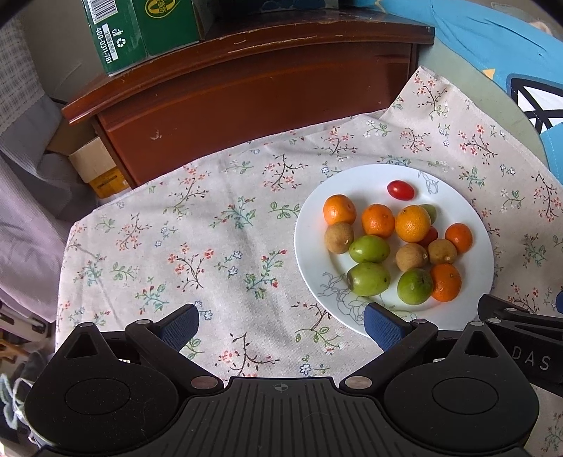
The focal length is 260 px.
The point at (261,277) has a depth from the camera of 241 mm.
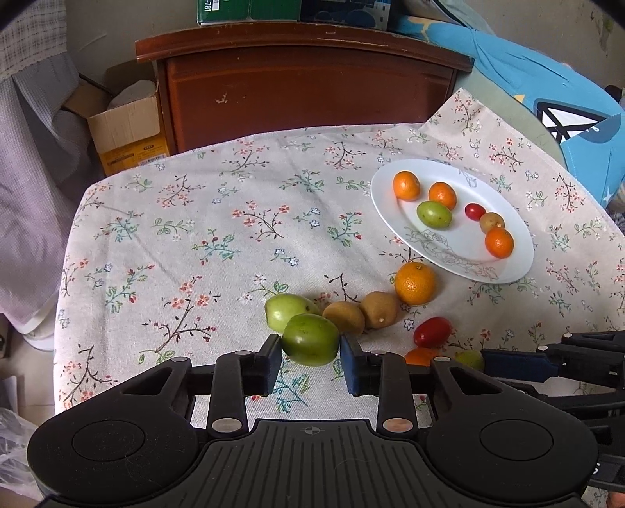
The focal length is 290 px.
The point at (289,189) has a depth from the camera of 297 mm.
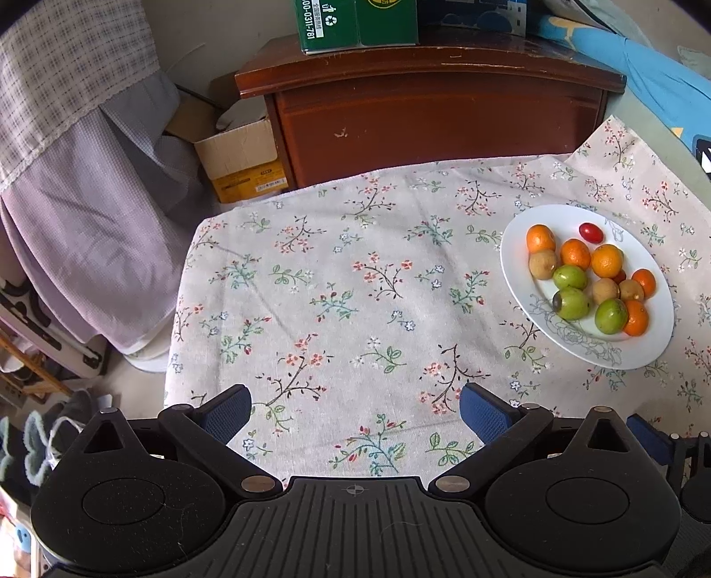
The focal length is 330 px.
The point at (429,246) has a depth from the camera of 311 mm.
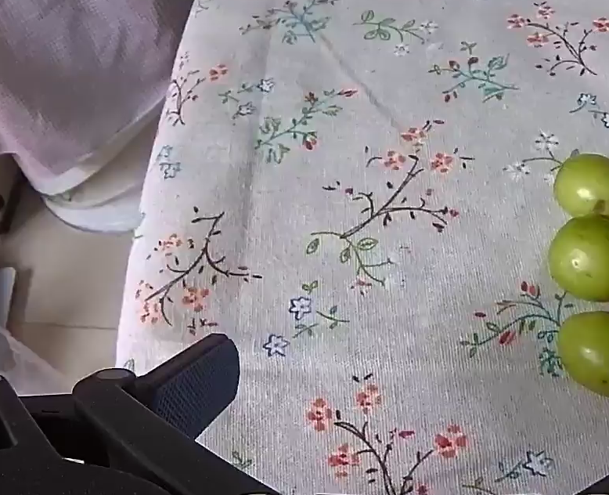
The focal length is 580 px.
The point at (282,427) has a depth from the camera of 201 mm.
